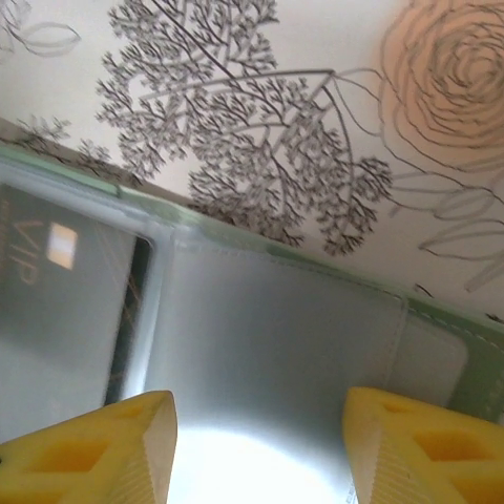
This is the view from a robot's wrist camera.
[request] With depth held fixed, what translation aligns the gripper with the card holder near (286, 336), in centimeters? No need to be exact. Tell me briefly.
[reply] Roughly 1 centimetre to the right and 1 centimetre up.
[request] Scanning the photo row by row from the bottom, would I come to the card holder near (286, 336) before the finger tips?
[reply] No.
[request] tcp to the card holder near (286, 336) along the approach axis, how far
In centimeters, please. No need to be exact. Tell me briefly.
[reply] Still 1 centimetre.
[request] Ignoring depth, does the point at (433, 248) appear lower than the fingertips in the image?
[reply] No.
